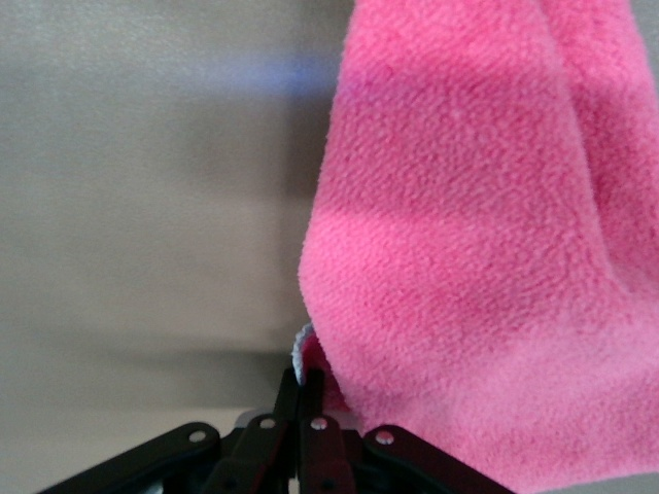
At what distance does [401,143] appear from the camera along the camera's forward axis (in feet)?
0.32

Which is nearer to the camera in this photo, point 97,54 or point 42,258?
point 97,54

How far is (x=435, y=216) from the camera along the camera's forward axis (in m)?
0.10

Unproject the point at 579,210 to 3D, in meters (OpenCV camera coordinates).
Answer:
(0.057, -0.009, 0.092)

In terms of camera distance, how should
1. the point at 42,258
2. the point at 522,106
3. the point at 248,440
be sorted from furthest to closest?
the point at 42,258 → the point at 248,440 → the point at 522,106

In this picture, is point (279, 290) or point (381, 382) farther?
point (279, 290)

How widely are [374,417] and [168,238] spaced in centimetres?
8.7

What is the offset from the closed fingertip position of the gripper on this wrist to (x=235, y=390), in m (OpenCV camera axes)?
(-0.027, -0.004, -0.007)

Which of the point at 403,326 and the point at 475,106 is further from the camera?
the point at 403,326

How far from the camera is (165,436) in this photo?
0.360 feet

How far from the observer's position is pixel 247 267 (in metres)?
0.14

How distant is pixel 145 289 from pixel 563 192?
12.9 centimetres

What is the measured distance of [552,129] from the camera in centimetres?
8.9

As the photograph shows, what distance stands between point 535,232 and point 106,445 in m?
0.18

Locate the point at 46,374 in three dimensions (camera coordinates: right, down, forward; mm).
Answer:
(-108, 48, 149)

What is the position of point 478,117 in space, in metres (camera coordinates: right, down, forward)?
(0.033, -0.030, 0.090)

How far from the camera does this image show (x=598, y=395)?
0.13 m

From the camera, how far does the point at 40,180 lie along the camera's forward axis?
0.12 m

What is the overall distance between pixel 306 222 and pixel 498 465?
10.9 centimetres

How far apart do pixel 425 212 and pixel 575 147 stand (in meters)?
0.04

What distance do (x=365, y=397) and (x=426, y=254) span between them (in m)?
0.05

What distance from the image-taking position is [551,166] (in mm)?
91

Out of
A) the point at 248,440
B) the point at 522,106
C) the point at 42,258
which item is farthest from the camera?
the point at 42,258

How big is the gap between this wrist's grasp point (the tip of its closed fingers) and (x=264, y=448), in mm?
60

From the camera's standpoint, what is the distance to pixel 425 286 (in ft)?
0.35

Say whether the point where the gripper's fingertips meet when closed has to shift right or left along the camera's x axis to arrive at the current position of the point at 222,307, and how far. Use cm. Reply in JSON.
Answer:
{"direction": "left", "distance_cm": 2.8}
